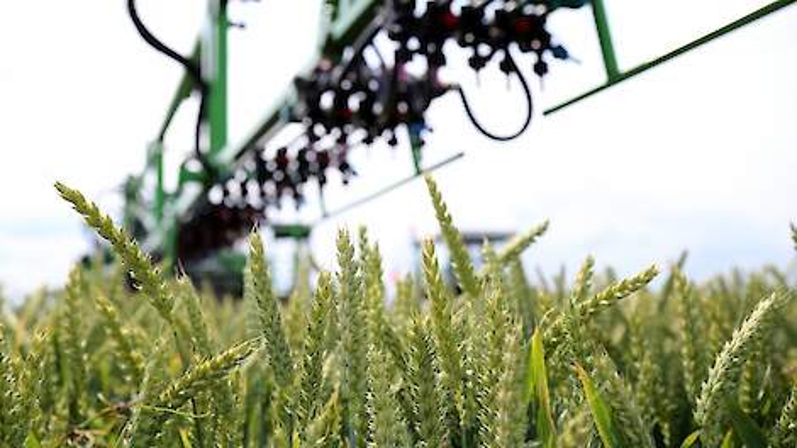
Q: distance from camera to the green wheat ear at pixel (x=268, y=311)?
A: 72 centimeters.
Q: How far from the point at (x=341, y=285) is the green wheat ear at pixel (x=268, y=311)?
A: 5 centimeters.
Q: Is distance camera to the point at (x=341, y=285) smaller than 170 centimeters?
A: Yep.
